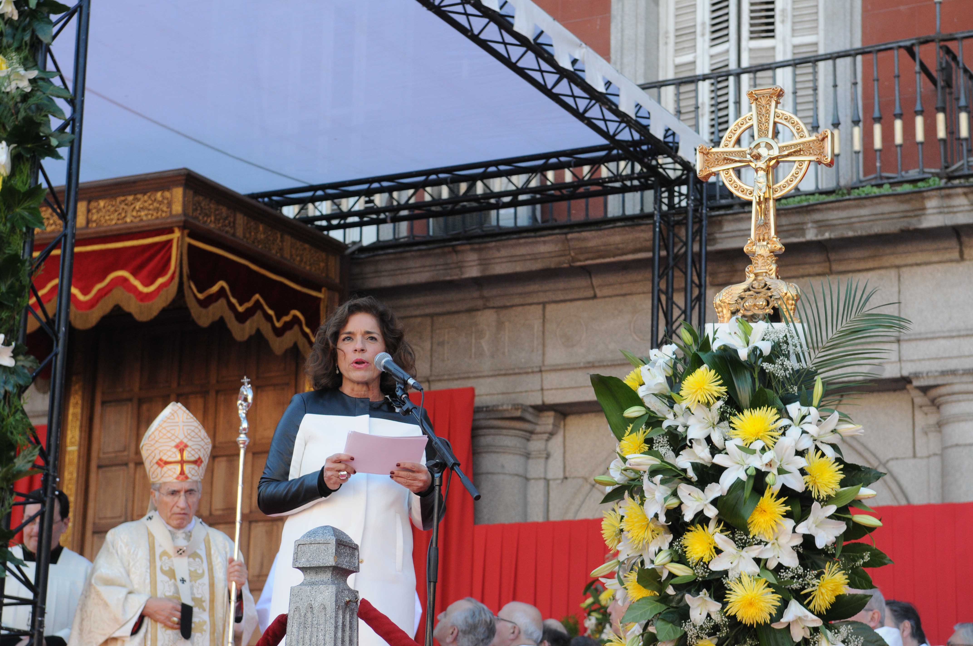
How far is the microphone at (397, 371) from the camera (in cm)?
355.5
